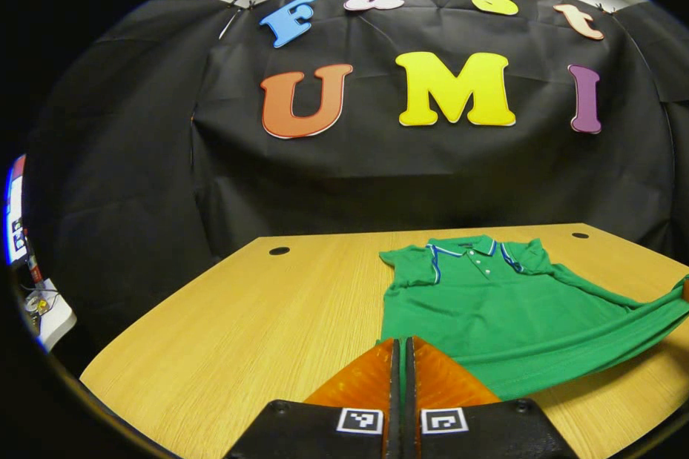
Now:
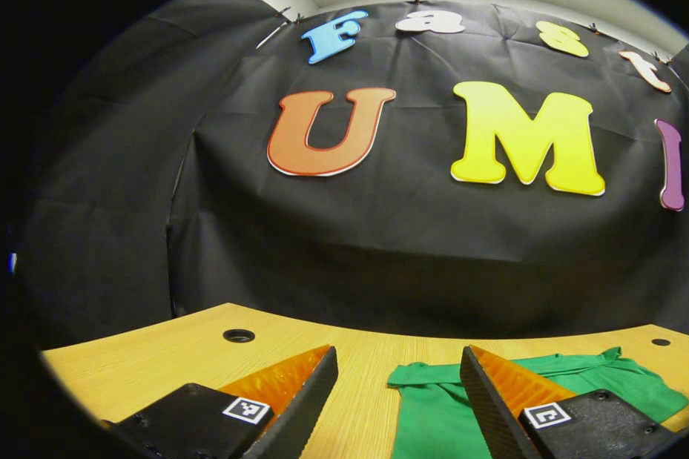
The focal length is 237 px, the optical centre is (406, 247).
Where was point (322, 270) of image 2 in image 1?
[322, 197]
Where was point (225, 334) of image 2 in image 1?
[270, 252]
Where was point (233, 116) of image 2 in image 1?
[223, 102]
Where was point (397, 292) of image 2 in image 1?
[373, 203]
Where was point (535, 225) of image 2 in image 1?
[462, 151]
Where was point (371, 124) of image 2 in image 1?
[338, 93]
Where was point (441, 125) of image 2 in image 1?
[389, 88]
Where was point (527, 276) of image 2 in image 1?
[460, 185]
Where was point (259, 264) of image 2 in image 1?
[276, 203]
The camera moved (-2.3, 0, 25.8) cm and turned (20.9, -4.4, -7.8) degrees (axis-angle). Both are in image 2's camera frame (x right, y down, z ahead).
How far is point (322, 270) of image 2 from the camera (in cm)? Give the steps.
In image 1: (322, 197)
Lens distortion: too large to triangulate
Depth by eye ≈ 46.5 cm
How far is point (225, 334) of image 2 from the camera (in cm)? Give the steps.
In image 1: (270, 252)
Lens distortion: too large to triangulate
Depth by eye ≈ 27.1 cm
